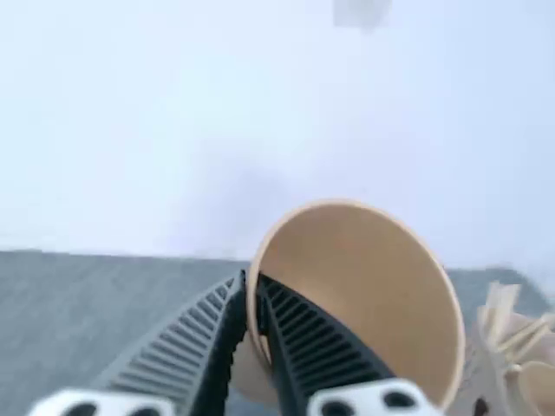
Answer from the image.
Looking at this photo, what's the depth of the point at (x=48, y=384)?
About 0.411 meters

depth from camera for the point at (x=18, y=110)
About 0.458 meters

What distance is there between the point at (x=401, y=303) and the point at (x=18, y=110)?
About 0.472 meters

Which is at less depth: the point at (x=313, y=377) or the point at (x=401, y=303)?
The point at (x=313, y=377)

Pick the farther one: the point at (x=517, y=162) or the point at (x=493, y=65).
The point at (x=517, y=162)

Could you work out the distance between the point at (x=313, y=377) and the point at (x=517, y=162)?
About 0.589 meters

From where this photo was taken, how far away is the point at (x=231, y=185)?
About 0.522 meters

